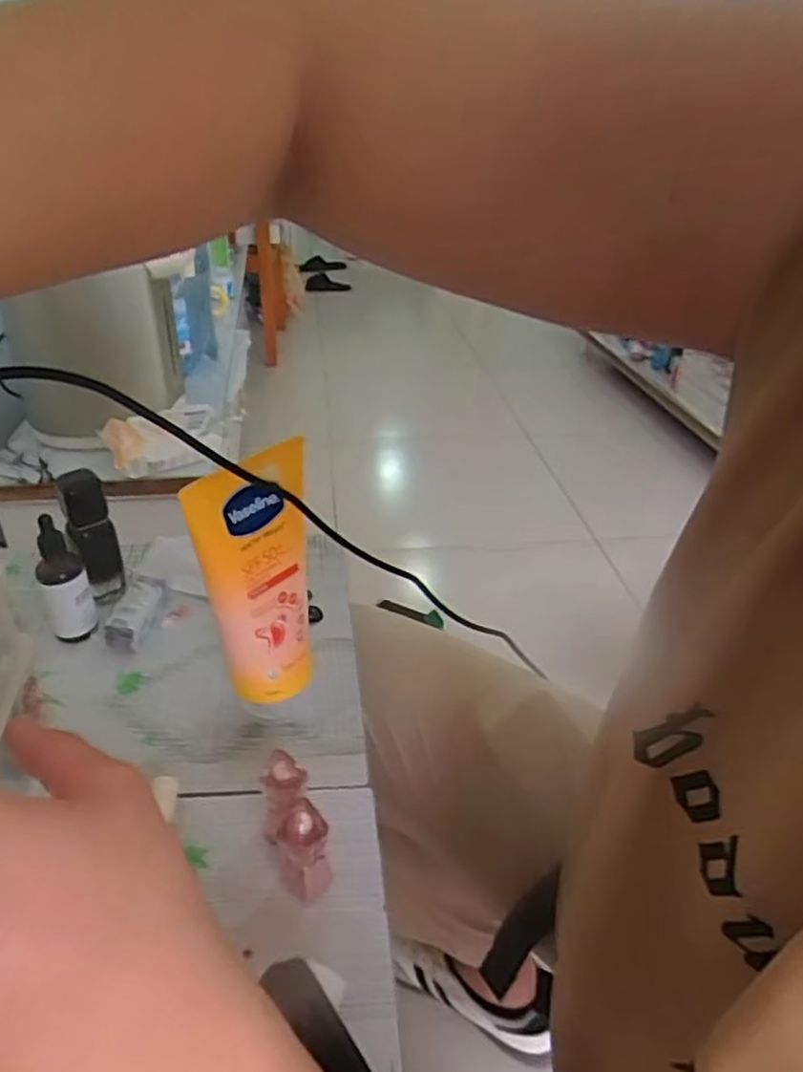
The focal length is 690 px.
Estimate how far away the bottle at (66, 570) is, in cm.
55.6
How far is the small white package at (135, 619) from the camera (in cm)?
58.3
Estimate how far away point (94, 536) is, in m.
0.577
